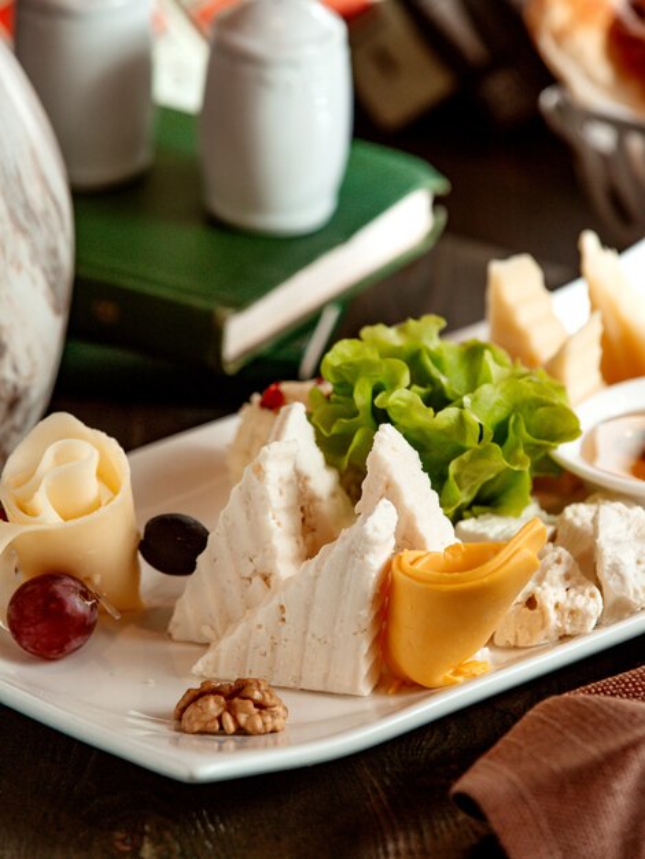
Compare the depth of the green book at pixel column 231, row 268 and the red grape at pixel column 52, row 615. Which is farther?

The green book is further away.

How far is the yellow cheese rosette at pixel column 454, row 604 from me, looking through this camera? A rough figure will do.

Around 62 centimetres.

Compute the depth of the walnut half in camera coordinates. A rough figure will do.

The depth is 62 centimetres.

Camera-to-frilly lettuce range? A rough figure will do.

Depth: 69 centimetres.

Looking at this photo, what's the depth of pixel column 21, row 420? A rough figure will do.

About 76 centimetres.

